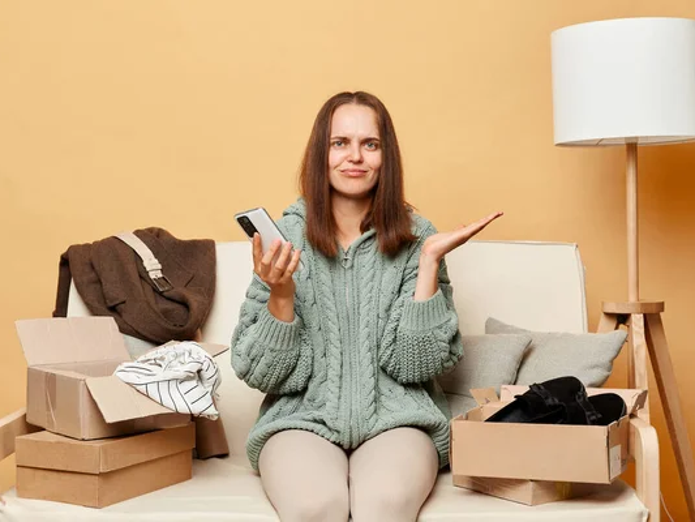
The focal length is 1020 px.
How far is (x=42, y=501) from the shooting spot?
1.99m

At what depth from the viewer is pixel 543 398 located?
191cm

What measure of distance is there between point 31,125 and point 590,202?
170 centimetres

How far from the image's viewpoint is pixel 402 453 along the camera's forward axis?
6.51 feet

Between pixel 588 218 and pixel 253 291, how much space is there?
1.31 meters

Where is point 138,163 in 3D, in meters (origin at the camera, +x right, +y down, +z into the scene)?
(-0.63, -0.29, 3.08)

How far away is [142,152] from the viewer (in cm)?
308

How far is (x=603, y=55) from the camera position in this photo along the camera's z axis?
8.02ft

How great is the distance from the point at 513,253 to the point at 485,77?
69 cm

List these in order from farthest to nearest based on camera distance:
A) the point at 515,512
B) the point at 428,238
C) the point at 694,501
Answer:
the point at 694,501 → the point at 428,238 → the point at 515,512

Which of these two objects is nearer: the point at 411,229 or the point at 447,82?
the point at 411,229

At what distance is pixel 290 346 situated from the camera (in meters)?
2.10

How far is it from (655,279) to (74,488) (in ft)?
6.14

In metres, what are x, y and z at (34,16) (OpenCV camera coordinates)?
(-0.95, -0.74, 3.08)

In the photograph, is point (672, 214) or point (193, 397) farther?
point (672, 214)

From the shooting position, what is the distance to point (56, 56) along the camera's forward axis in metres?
3.08

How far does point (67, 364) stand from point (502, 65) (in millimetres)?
1595

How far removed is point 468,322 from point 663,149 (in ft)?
3.10

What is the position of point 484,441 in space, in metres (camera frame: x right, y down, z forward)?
(0.25, 0.33, 1.89)

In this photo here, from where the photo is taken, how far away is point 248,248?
259 cm

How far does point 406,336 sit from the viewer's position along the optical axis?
2115mm

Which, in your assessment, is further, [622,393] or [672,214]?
[672,214]

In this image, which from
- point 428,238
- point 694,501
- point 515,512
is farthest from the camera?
point 694,501
